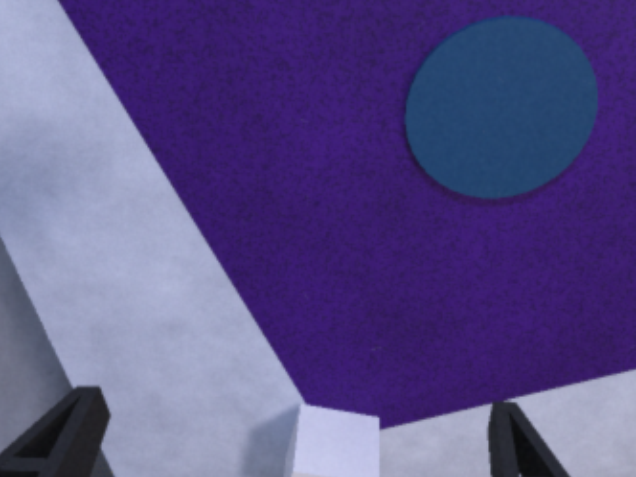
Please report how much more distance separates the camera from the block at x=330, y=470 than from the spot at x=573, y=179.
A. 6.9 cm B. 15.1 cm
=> A. 6.9 cm
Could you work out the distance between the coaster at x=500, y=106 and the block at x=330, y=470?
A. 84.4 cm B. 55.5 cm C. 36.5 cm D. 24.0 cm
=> D. 24.0 cm
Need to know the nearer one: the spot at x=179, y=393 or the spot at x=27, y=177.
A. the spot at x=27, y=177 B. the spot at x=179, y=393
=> A. the spot at x=27, y=177
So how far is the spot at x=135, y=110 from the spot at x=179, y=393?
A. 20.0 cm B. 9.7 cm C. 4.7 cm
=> A. 20.0 cm
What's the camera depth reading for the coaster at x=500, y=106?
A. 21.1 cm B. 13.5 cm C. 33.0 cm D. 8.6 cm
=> C. 33.0 cm
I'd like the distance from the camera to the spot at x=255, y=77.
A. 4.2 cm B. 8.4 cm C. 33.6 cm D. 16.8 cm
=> C. 33.6 cm
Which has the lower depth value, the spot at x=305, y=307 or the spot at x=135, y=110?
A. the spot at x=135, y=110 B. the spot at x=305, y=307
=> A. the spot at x=135, y=110
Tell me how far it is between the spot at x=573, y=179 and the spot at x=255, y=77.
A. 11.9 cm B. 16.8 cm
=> B. 16.8 cm
